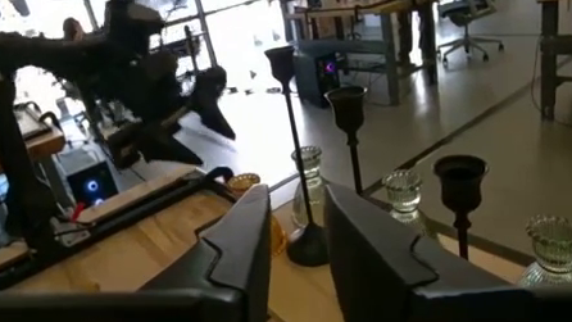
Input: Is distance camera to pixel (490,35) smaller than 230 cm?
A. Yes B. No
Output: B.
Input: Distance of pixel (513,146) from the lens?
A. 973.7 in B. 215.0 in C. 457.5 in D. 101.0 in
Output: D.
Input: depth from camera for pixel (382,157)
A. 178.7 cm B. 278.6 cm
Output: B.
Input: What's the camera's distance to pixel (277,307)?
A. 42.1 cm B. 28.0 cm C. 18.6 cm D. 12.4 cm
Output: A.
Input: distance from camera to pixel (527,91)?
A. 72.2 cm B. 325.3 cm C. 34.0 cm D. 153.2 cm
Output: B.
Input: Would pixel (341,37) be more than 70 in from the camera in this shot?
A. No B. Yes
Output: B.
